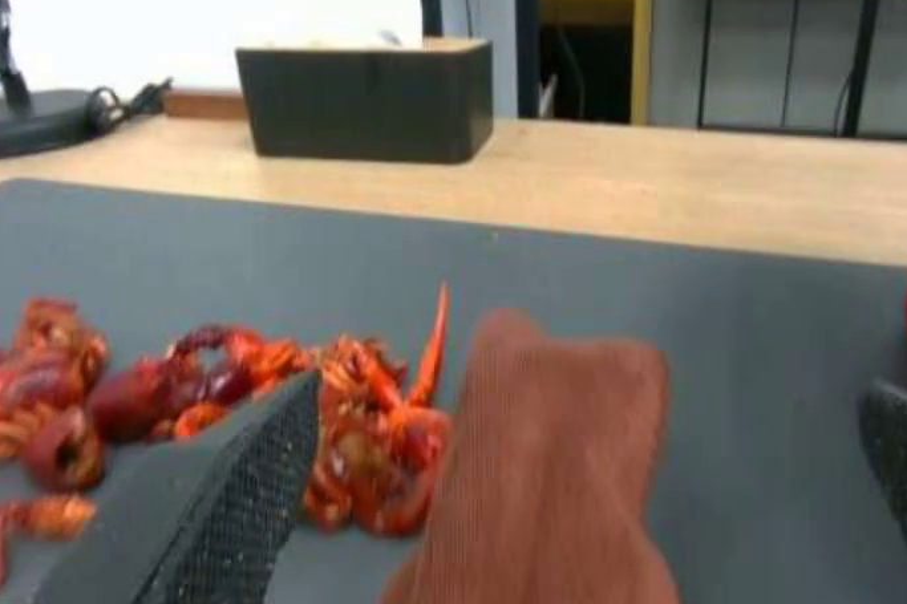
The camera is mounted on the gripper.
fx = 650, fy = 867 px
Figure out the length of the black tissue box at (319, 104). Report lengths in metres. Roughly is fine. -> 0.24
